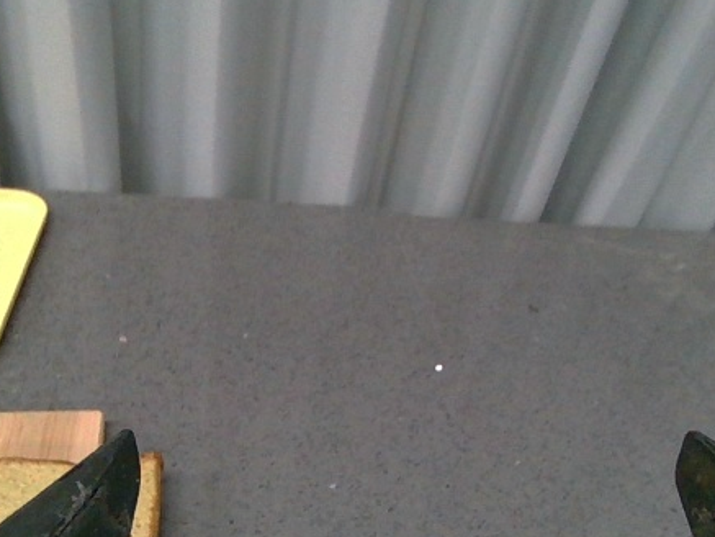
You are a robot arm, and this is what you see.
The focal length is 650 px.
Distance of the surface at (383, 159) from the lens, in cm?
71.5 cm
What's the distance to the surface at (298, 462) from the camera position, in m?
0.412 m
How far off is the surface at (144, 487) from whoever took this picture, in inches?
13.5 in
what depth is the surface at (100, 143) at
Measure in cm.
61.8 cm
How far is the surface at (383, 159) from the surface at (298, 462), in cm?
39.4 cm
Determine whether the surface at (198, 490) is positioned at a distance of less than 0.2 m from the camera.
no
